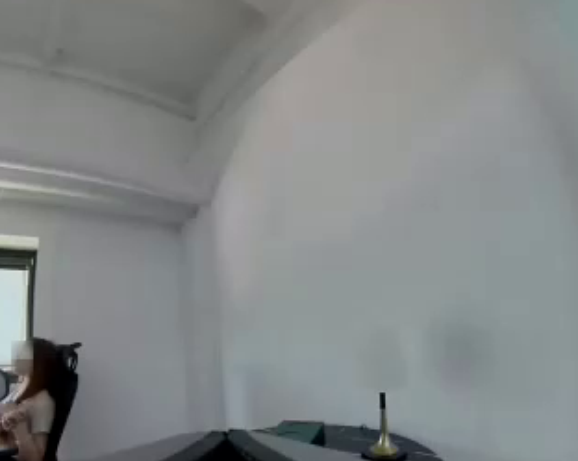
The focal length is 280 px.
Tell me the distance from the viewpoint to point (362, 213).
about 1092mm

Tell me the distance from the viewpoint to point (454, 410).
about 707mm

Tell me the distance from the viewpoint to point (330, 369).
about 1030mm

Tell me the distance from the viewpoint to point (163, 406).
about 1511mm

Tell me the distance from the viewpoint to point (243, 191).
about 1626mm

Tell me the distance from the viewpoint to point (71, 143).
about 1594mm

